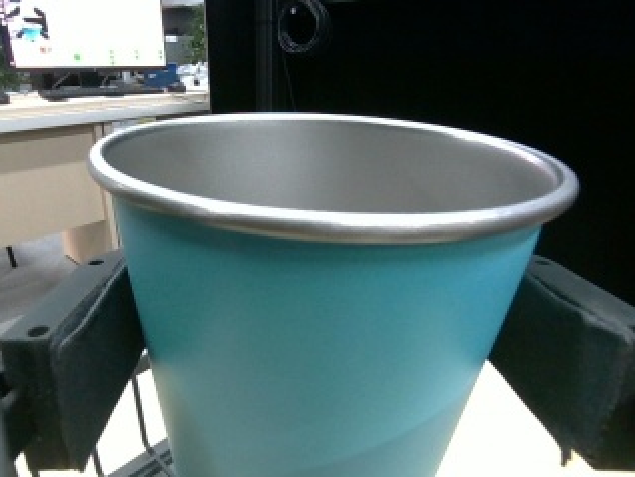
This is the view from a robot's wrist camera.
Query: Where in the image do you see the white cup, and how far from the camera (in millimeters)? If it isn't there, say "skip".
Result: skip
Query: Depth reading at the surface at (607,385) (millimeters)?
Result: 70 millimeters
